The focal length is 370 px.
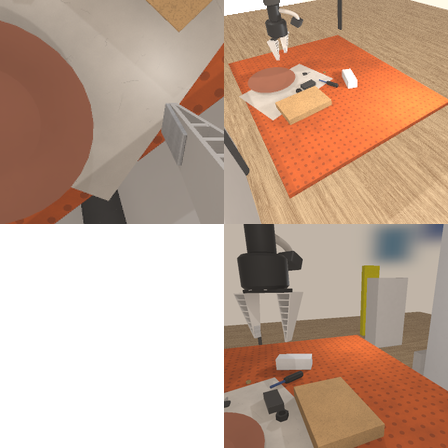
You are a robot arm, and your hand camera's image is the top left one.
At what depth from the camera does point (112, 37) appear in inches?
13.77

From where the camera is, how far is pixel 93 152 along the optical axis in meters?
0.415

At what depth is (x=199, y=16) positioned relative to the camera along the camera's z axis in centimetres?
35.5

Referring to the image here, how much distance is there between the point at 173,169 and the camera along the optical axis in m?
0.693

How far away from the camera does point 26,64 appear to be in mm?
336
